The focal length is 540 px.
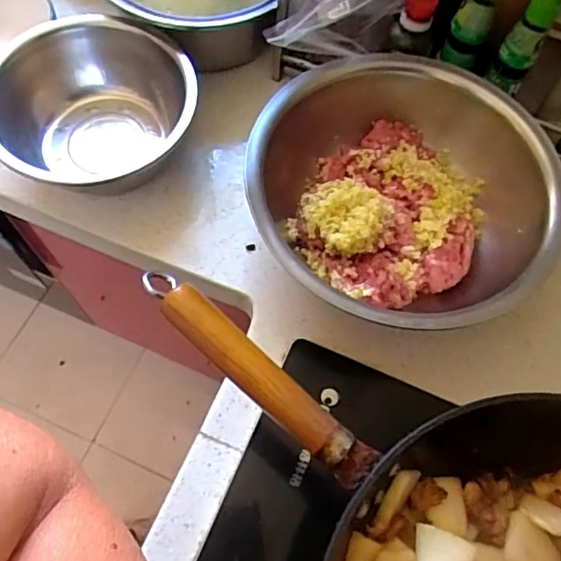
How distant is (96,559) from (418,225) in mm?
437

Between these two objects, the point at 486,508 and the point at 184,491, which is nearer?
the point at 486,508

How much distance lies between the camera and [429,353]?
546mm

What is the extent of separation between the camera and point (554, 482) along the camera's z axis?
410 mm

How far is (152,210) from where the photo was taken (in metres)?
0.594

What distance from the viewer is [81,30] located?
0.587m

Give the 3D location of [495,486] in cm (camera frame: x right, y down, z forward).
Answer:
(16.5, 15.8, 41.3)

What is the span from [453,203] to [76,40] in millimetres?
449

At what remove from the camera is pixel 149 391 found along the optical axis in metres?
1.250

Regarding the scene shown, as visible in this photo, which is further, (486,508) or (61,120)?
(61,120)

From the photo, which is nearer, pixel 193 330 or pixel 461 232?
pixel 193 330

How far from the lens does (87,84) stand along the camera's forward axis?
0.625 metres

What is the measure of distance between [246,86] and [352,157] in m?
0.198

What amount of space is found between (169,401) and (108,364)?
0.534ft

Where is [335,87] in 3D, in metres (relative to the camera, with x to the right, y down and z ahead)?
(0.059, -0.206, 0.572)

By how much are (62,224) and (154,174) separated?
11.6cm

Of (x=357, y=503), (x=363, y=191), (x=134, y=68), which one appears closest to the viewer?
(x=357, y=503)

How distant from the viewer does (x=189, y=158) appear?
2.070 ft

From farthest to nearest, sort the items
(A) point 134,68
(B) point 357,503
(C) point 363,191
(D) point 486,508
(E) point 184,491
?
(A) point 134,68 → (C) point 363,191 → (E) point 184,491 → (D) point 486,508 → (B) point 357,503

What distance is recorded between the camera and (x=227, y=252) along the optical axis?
0.580 metres

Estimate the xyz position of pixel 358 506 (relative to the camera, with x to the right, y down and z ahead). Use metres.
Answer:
(0.051, 0.147, 0.350)

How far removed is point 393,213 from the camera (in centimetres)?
53.9

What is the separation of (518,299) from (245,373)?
0.826 ft
